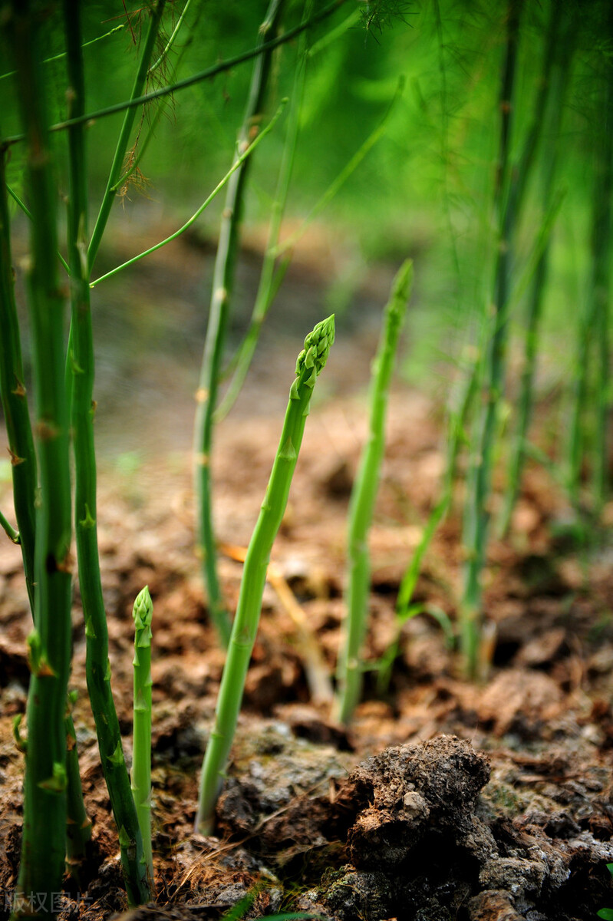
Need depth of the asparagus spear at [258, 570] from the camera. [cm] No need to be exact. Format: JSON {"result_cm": 32}
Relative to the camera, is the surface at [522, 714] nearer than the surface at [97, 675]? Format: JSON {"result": false}
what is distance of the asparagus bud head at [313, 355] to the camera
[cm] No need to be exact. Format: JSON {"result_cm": 29}
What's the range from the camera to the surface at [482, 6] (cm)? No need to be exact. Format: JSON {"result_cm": 41}
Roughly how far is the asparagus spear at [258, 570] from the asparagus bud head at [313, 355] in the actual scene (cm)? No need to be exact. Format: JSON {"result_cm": 10}
